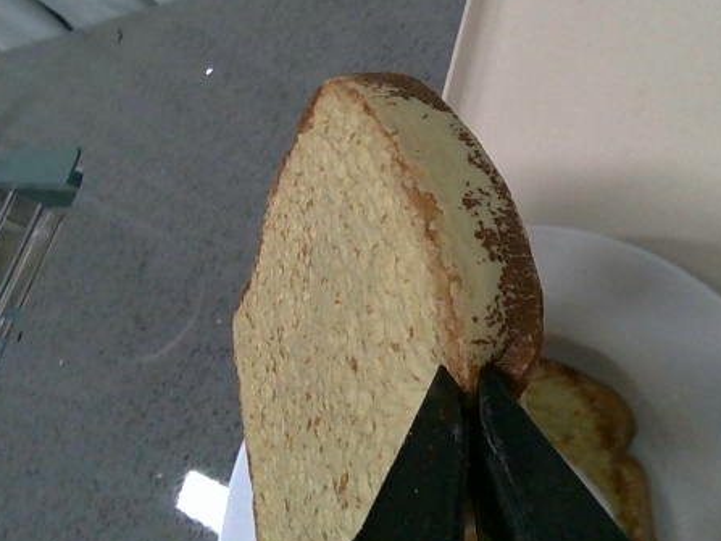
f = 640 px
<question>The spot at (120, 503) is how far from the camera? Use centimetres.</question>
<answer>About 37.3 centimetres</answer>
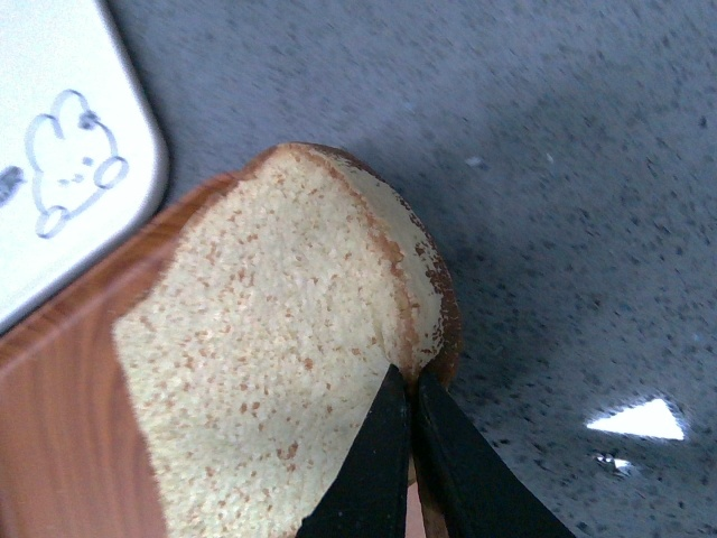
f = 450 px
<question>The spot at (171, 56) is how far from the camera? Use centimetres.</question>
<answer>About 22.9 centimetres</answer>
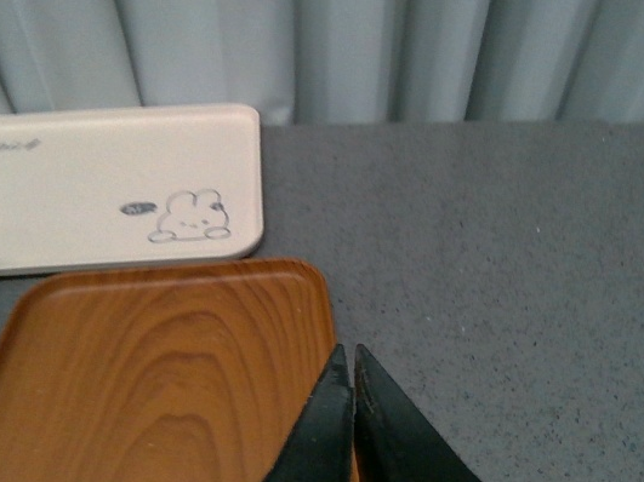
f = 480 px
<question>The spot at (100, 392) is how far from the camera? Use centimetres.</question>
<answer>About 29.4 centimetres</answer>
